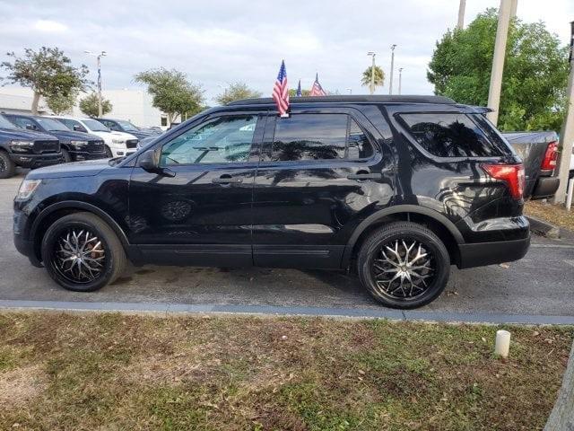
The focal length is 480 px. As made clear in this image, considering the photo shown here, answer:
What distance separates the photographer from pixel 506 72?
10234 millimetres

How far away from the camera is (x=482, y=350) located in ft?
11.0

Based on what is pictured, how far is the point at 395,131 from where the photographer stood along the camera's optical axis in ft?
13.4

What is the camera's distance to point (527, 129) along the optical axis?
10078 millimetres

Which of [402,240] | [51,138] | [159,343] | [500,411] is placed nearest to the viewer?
[500,411]

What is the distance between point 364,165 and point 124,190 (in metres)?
2.14

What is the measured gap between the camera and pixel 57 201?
4371mm

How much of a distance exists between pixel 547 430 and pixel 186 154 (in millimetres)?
3338

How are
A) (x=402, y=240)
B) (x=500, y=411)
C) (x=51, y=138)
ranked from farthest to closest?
(x=51, y=138)
(x=402, y=240)
(x=500, y=411)

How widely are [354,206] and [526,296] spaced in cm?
201

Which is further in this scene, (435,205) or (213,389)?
(435,205)

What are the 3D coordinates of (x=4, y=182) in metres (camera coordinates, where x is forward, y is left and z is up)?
(12.04, 7.14, 0.83)

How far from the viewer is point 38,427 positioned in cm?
254

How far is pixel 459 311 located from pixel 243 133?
2.49 metres

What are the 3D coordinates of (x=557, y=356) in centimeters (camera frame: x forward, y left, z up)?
(330, -187, -98)

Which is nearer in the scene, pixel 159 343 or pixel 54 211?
pixel 159 343

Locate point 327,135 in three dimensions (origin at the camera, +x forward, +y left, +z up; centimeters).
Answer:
(416, -36, 70)

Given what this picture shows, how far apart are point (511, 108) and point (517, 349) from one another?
811cm

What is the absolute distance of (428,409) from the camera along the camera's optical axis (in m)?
2.70

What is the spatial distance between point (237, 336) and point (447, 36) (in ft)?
79.8

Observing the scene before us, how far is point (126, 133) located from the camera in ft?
62.1

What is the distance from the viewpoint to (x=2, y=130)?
41.5 feet

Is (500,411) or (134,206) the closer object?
(500,411)
